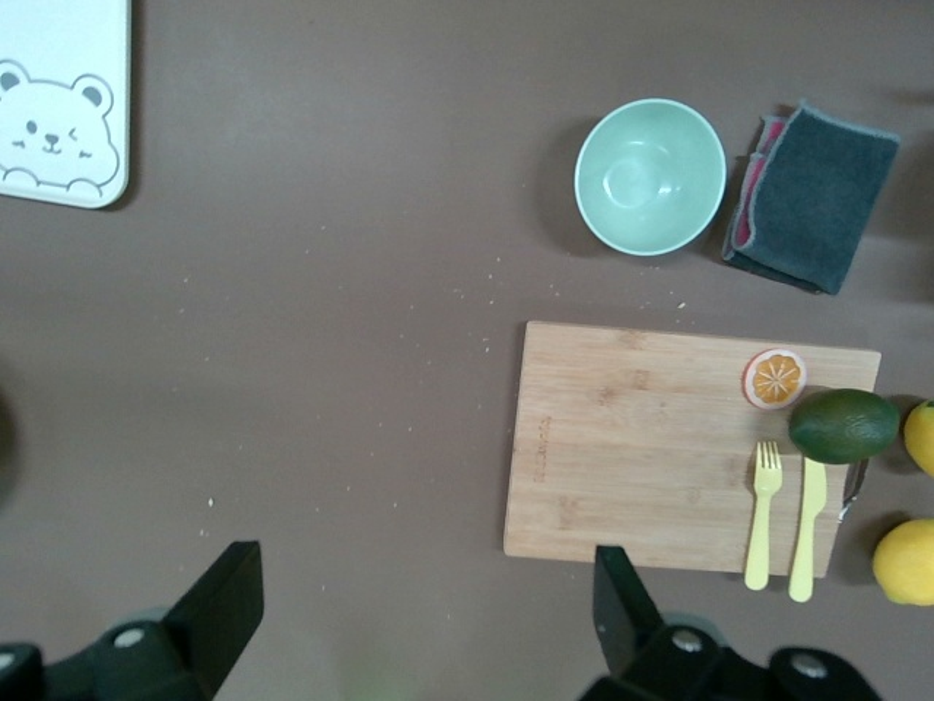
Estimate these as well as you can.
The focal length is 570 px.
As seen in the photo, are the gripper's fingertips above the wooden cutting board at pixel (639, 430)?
no

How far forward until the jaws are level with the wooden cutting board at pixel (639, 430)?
approx. 36.3 centimetres

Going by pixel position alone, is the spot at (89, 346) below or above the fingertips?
above

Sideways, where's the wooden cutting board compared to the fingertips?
17.4 centimetres to the right

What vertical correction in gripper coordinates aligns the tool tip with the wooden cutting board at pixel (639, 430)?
5.6 centimetres down

